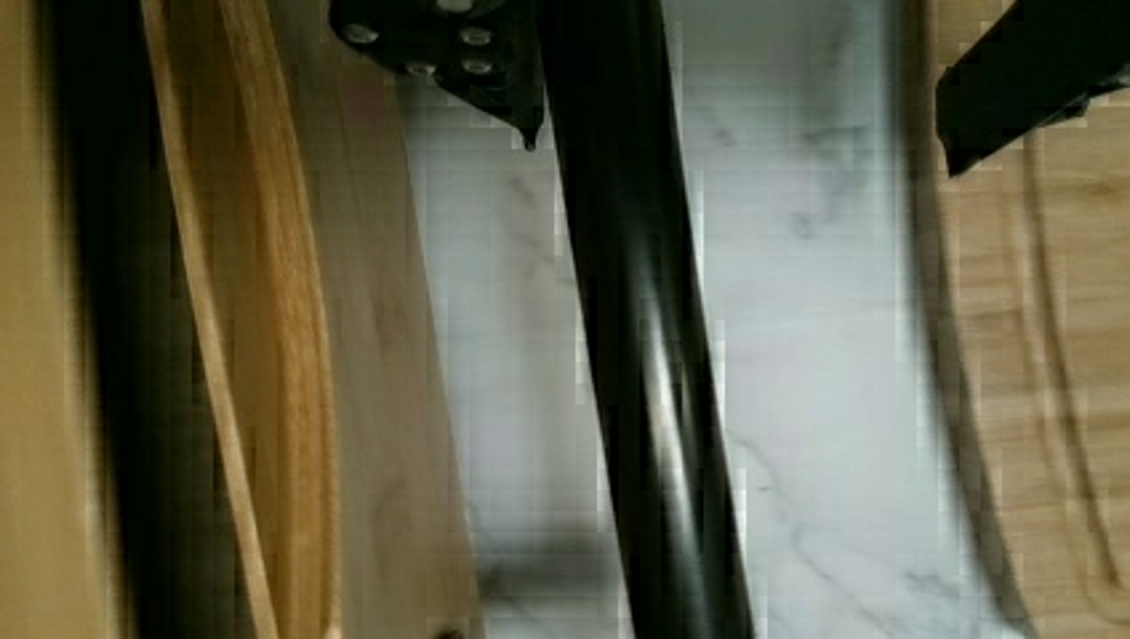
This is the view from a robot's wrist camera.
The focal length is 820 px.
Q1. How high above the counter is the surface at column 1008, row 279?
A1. 16 mm

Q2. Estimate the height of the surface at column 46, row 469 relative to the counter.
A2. 132 mm

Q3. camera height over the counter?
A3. 229 mm

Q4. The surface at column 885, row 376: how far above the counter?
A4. 0 mm

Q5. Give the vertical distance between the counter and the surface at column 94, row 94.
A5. 118 mm

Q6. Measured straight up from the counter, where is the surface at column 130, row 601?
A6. 127 mm

